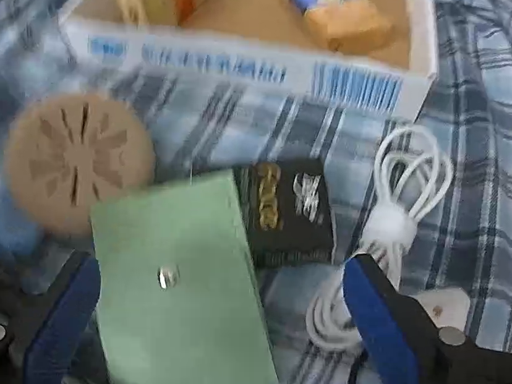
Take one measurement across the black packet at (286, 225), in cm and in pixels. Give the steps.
Actual span: about 4.8 cm
Opposite edges: (277, 161), (293, 265)
Span in the image = sqrt((293 - 277)^2 + (265 - 161)^2) = 105 px
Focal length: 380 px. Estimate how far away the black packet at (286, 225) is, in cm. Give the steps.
Distance from the camera = focal length * actual span / span in the image = 380 * 4.8 / 105 = 17.4 cm
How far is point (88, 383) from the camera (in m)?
0.131
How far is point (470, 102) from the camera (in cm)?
19.7
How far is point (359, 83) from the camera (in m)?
0.191
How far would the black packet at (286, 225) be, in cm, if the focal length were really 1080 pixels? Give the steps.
Distance from the camera = focal length * actual span / span in the image = 1080 * 4.8 / 105 = 49.4 cm
